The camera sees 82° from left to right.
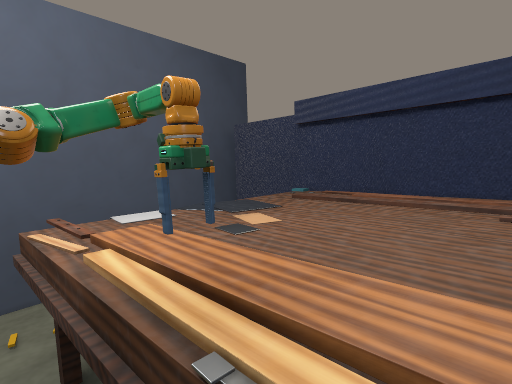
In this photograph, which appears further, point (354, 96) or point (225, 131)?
point (225, 131)

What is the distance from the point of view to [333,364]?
14.95 inches

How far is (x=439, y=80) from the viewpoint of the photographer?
6.743 ft

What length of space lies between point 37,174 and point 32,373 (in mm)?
1446

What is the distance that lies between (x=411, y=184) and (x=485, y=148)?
1.690ft

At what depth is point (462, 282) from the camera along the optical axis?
0.680 m

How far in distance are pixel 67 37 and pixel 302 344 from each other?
297.1 centimetres

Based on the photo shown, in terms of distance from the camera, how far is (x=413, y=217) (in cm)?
144.6

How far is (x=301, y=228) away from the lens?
1287mm

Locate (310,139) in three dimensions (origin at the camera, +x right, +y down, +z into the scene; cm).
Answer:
(53.5, -51.5, 287.8)

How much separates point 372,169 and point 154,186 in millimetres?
2119

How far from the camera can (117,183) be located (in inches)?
109.08

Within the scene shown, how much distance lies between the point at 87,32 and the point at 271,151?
2.000m

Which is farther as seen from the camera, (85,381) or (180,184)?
(180,184)

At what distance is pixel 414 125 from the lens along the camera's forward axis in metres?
2.239

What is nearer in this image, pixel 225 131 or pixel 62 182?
pixel 62 182

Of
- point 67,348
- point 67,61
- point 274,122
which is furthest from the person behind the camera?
point 274,122

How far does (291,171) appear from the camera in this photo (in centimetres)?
307.1

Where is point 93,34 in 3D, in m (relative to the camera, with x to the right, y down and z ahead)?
(-1.422, -1.379, 2.568)

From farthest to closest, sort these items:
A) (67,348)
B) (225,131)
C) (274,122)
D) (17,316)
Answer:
(225,131)
(274,122)
(17,316)
(67,348)

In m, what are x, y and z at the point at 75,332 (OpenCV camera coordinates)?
(-0.439, 0.341, 0.713)

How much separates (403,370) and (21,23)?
3071mm

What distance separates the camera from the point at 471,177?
2.026m
